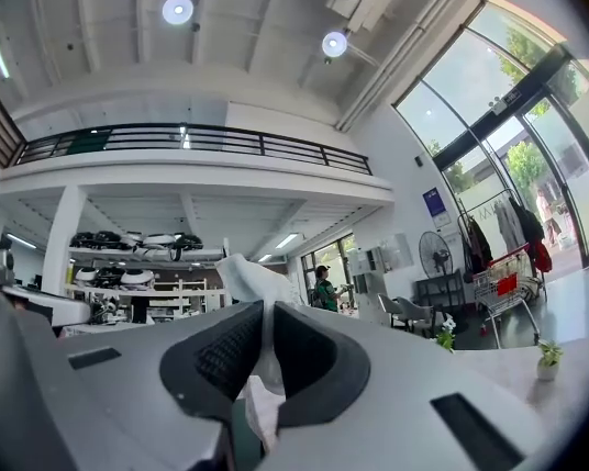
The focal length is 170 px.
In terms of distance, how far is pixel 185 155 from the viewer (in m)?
1.65

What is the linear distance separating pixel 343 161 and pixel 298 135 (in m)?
1.16

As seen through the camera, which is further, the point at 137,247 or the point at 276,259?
the point at 276,259

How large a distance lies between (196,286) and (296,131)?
20.005ft

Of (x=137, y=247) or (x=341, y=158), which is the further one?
(x=341, y=158)

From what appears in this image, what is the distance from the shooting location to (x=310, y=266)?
666.3 cm

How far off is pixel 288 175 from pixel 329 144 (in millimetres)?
2112

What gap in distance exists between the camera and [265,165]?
2107mm

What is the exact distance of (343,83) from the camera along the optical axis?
362.8 cm

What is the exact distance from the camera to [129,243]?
49.23 inches

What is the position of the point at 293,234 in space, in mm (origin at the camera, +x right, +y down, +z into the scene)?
(-10, -26, 4050)

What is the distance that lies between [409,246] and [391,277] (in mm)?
729

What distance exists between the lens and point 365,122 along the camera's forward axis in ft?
12.21

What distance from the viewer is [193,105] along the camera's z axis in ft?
10.56

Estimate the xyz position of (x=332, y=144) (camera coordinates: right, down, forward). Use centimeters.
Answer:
(97.8, -221.7, 374.9)

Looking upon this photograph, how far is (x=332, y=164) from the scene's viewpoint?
3.32 m

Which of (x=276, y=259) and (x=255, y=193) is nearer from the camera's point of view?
(x=255, y=193)

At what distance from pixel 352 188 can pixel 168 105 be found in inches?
199.11

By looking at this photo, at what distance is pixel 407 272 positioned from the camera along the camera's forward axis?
279.0 cm

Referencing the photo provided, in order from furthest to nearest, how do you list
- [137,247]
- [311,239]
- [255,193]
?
[311,239], [255,193], [137,247]

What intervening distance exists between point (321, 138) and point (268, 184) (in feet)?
8.00

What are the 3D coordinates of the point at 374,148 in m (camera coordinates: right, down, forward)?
(1.997, -2.072, 3.631)

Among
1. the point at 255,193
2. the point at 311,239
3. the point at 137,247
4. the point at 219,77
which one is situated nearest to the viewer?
the point at 137,247
